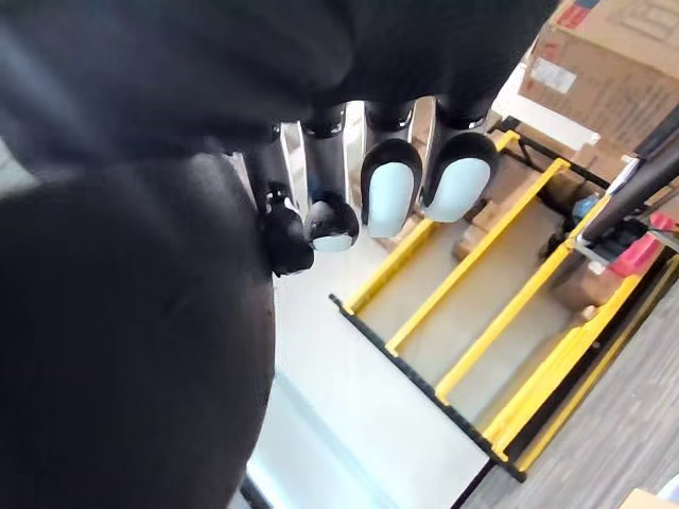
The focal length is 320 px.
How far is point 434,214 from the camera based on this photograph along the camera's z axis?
118mm

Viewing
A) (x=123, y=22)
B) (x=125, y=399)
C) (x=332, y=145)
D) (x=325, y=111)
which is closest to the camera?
(x=123, y=22)

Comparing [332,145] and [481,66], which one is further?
[332,145]

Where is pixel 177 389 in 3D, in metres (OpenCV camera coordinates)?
(-0.030, 0.025, 0.064)

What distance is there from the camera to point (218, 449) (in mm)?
69

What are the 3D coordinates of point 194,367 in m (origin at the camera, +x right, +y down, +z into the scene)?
(-0.027, 0.020, 0.064)

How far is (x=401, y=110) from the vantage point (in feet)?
0.32

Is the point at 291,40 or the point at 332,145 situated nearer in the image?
the point at 291,40

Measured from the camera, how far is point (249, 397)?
73 millimetres

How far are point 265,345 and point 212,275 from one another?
0.85 inches

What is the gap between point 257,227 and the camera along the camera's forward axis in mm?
88

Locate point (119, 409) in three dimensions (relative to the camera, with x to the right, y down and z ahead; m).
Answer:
(-0.038, 0.026, 0.058)

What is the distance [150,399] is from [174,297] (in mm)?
20

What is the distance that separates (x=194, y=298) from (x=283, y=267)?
0.04m

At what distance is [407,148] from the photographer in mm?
98

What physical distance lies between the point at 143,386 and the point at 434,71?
0.268ft

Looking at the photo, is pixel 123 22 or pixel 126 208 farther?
pixel 126 208

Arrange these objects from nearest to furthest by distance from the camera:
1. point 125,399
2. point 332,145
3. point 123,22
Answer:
1. point 123,22
2. point 125,399
3. point 332,145

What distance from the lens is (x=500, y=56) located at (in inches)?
2.47

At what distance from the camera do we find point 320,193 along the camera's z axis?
122 millimetres

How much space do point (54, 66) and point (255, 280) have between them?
50mm

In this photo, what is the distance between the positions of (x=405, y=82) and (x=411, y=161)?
35 mm

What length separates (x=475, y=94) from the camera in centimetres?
7.5
